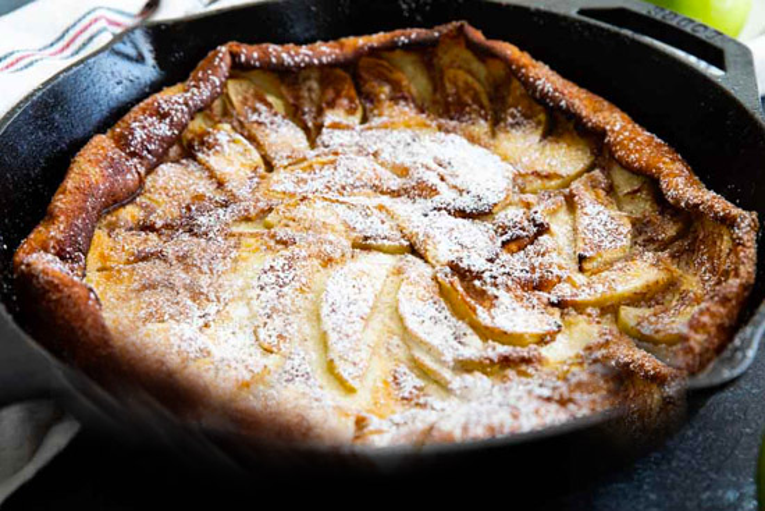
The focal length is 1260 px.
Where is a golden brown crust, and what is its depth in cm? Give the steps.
Location: (175, 112)
Edge pixels: (53, 201), (754, 217)
Span in pixels = sqrt((754 - 53)^2 + (217 - 201)^2) = 701 px
Real span ≈ 25.7 cm
Distance = focal length * real span / span in pixels = 1260 * 25.7 / 701 = 46.2 cm
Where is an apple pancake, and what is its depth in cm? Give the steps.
Location: (388, 245)
Edge pixels: (27, 240), (750, 256)
Span in pixels = sqrt((750 - 27)^2 + (256 - 240)^2) = 723 px
Real span ≈ 25.7 cm
Distance = focal length * real span / span in pixels = 1260 * 25.7 / 723 = 44.8 cm
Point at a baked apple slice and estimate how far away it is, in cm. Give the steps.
Location: (341, 223)
Edge pixels: (274, 209), (408, 242)
Span in pixels = sqrt((408 - 274)^2 + (242 - 209)^2) = 138 px
Real span ≈ 5.0 cm
Distance = focal length * real span / span in pixels = 1260 * 5.0 / 138 = 45.7 cm
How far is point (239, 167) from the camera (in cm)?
49.5
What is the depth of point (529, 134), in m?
0.509
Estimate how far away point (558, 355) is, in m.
0.413
